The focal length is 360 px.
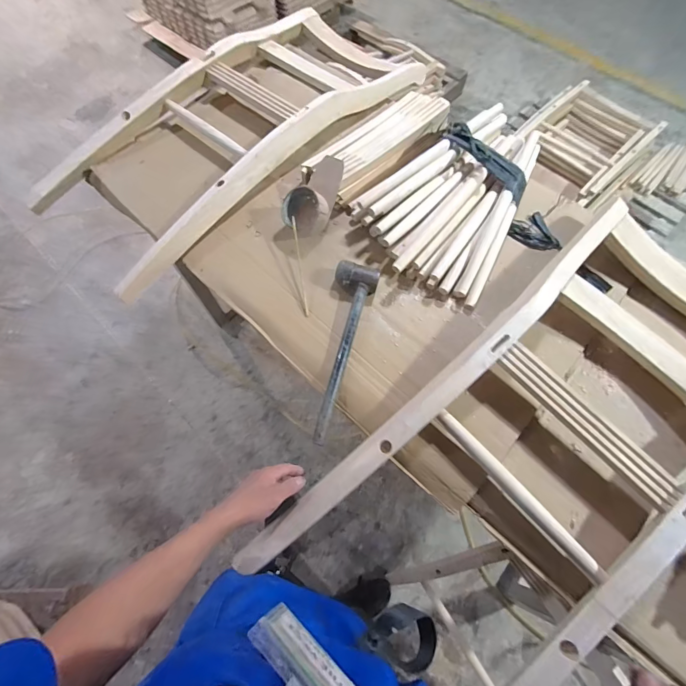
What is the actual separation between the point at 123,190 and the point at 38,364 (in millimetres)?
1082

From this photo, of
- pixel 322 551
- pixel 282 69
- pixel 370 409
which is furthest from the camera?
pixel 322 551

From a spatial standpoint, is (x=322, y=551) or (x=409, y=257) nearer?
(x=409, y=257)

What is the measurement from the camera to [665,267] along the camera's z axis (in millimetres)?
665

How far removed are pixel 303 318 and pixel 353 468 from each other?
0.28m

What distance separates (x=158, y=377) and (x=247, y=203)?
98.3 centimetres

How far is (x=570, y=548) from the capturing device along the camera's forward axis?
0.49 m

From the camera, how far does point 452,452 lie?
22.04 inches

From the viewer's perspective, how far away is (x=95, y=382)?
4.684 ft

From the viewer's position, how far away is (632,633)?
47.8cm

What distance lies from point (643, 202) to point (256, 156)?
201.8 centimetres

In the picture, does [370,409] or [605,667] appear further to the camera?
[605,667]

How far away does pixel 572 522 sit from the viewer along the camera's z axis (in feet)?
1.75

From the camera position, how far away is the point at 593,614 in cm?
45.2

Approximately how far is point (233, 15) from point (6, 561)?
2.72 meters

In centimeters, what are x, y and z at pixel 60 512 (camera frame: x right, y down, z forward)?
(-99.4, 59.7, 126.0)

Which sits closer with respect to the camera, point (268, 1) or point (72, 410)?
point (72, 410)

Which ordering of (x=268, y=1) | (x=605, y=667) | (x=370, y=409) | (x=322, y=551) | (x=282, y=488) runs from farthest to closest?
(x=268, y=1), (x=322, y=551), (x=605, y=667), (x=370, y=409), (x=282, y=488)

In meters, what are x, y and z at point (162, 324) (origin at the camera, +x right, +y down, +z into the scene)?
(-0.763, -0.079, 1.513)

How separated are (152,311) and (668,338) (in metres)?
1.66

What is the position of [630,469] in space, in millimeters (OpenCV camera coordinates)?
(409, 180, 510)

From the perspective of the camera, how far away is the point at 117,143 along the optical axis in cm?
82.5

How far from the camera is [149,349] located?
58.47 inches
